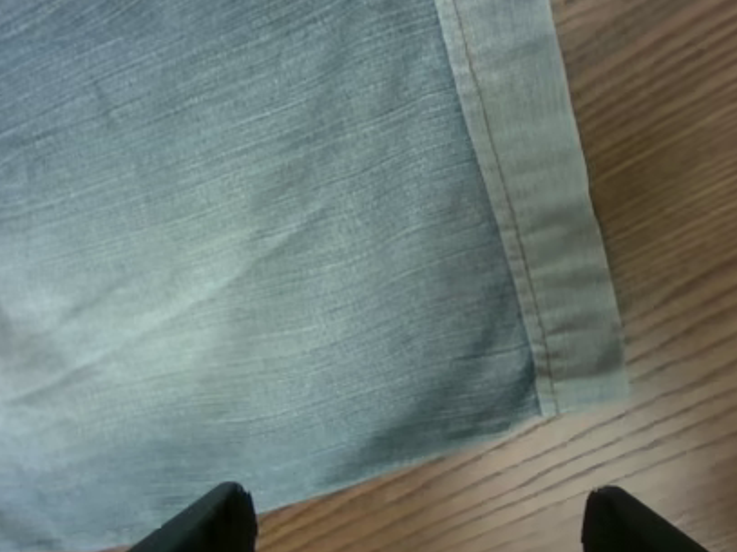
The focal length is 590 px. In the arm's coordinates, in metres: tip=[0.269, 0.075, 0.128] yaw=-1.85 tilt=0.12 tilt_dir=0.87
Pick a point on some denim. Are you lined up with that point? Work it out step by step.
Denim: pixel (227, 265)
Spot straight below the gripper: (458, 257)
Gap right in the picture ≈ -0.093 m
Gap up in the picture ≈ -0.008 m
Picture right, in the arm's axes = (cos(yaw), sin(yaw)) = (cos(-1.85), sin(-1.85)) = (-0.276, -0.961)
Picture up, in the arm's axes = (-sin(yaw), cos(yaw)) = (0.961, -0.276)
Move = gap right × picture right + gap up × picture up = -0.093 × (-0.276, -0.961) + (-0.008) × (0.961, -0.276) = (0.018, 0.092) m
Goal = tip + move = (0.269, 0.075) + (0.018, 0.092) = (0.287, 0.167) m
Distance to move = √(0.018² + 0.092²) = 0.094 m
Lined up (within 0.02 m)? 0.094 ≥ 0.02, so no
